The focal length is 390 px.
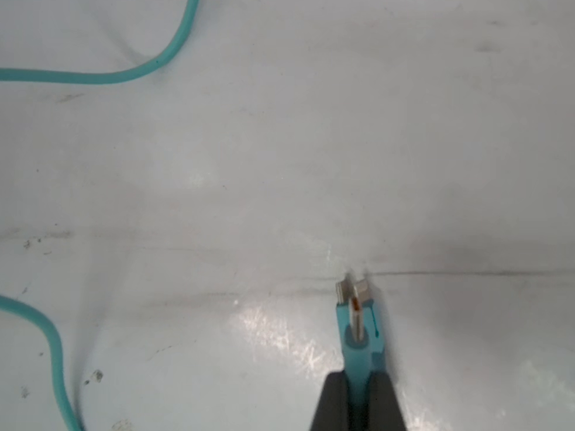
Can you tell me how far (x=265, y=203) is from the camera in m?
0.145

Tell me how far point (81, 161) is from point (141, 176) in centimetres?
2.8

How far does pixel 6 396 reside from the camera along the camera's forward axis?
20.2 cm

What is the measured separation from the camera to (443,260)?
124 mm

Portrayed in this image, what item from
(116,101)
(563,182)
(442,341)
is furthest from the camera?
(116,101)

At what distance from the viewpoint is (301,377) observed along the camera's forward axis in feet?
0.487

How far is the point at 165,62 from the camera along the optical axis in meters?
0.153

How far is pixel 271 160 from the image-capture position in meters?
0.142

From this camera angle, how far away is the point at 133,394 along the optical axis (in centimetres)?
17.7

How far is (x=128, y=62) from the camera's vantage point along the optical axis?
16.0 centimetres

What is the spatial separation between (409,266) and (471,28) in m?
0.075

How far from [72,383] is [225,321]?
0.251 ft

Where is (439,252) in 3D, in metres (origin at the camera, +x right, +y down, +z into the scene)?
(0.050, 0.011, 0.124)

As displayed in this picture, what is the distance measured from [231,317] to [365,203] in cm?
6.5

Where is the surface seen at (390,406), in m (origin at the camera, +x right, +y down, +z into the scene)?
(0.022, 0.036, 0.082)

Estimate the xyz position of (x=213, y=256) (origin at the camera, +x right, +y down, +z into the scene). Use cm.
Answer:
(-2.6, 1.3, 15.6)

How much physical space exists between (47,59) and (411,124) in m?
0.148

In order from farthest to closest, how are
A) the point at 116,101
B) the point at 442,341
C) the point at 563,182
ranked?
the point at 116,101 > the point at 442,341 > the point at 563,182

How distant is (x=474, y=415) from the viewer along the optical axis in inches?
4.98

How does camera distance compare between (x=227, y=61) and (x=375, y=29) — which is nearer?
(x=375, y=29)

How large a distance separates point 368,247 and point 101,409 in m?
0.129

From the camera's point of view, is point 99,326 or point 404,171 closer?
point 404,171
